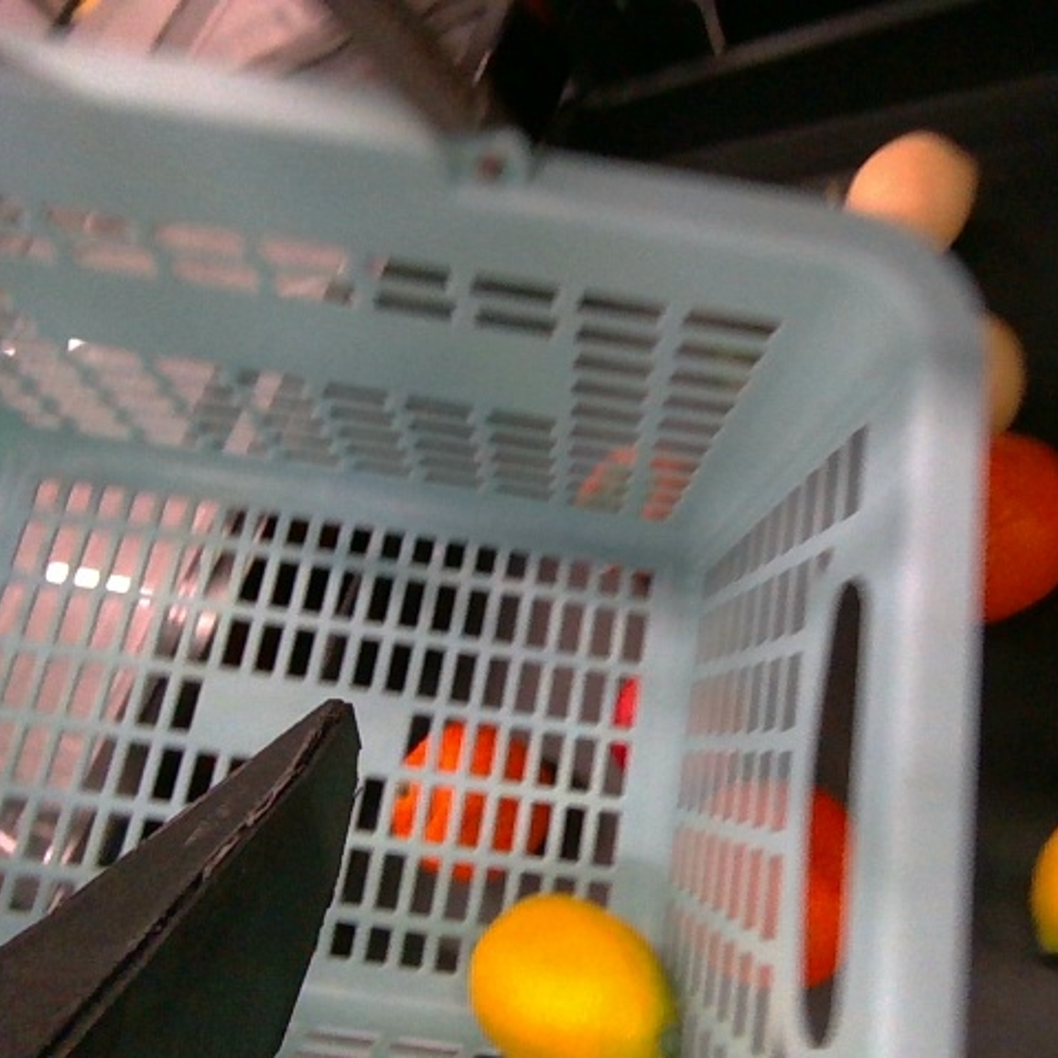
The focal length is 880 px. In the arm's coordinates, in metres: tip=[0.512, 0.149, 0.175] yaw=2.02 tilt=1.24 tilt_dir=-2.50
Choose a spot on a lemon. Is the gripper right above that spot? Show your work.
Lemon: at (571, 981)
Where the gripper would land: (922, 930)
Error right in the image ≈ -0.138 m
Error up in the image ≈ 0.019 m, ignoring height (the point only appears below the landing spot because of the viewpoint)
Image right, in the arm's axes = (cos(yaw), sin(yaw)) = (cos(2.02), sin(2.02)) = (-0.434, 0.901)
Image up, in the arm's axes = (-sin(yaw), cos(yaw)) = (-0.901, -0.434)
Move = error right × image right + error up × image up = -0.138 × (-0.434, 0.901) + 0.019 × (-0.901, -0.434) = (0.043, -0.133) m
New position = tip + move = (0.512, 0.149) + (0.043, -0.133) = (0.555, 0.016) m
Length of the move = √(0.043² + (-0.133)²) = 0.140 m
Lined up (within 0.02 m)? 0.140 ≥ 0.02, so no
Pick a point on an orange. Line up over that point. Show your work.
Orange: at (1037, 523)
Where the gripper would land: (922, 930)
Error right in the image ≈ 0.046 m
Error up in the image ≈ 0.218 m
Image right, in the arm's axes = (cos(yaw), sin(yaw)) = (cos(2.02), sin(2.02)) = (-0.434, 0.901)
Image up, in the arm's axes = (-sin(yaw), cos(yaw)) = (-0.901, -0.434)
Move = error right × image right + error up × image up = 0.046 × (-0.434, 0.901) + 0.218 × (-0.901, -0.434) = (-0.216, -0.053) m
New position = tip + move = (0.512, 0.149) + (-0.216, -0.053) = (0.296, 0.096) m
Length of the move = √((-0.216)² + (-0.053)²) = 0.222 m
Lined up before moving (within 0.02 m)? 0.222 ≥ 0.02, so no
